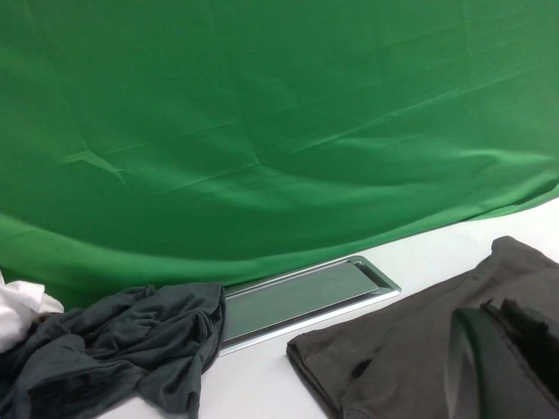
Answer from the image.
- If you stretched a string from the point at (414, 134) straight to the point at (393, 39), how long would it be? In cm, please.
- About 13.0 centimetres, straight-line.
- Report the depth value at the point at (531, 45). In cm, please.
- I'd say 73.3 centimetres.
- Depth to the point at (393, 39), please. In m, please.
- Depth: 0.663 metres.
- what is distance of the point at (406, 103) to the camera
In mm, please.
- It's about 697 millimetres away.
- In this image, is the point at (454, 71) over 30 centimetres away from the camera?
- yes
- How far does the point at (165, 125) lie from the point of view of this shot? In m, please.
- About 0.605 metres from the camera.
